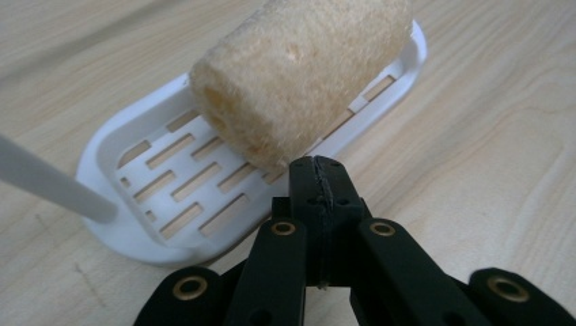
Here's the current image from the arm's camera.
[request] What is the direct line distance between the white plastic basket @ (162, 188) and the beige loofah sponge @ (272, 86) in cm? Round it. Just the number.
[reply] 6
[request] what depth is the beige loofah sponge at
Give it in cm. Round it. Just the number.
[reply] 9
